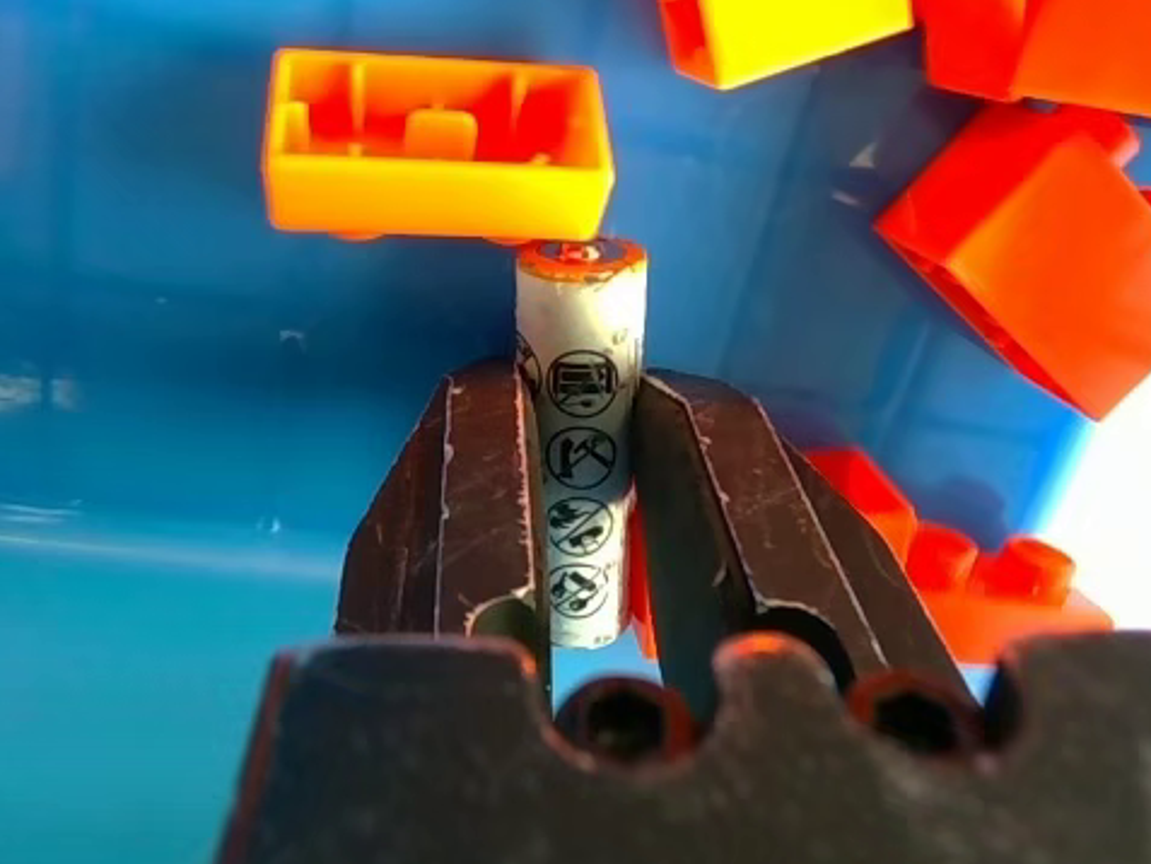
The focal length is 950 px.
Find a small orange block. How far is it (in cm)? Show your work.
Position in the image: (428, 146)
Opposite edges: (266, 140), (609, 155)
Apparent span = sqrt((609 - 266)^2 + (155 - 140)^2) = 343 px
Physical span: about 3.1 cm
Distance from the camera = focal length * physical span / apparent span = 950 * 3.1 / 343 = 8.6 cm
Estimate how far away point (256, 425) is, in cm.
11.2
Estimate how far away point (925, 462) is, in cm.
12.8
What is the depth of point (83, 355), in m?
0.11
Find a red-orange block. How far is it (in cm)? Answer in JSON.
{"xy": [1029, 228], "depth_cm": 9.7}
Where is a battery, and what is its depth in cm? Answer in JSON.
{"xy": [577, 288], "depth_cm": 10.0}
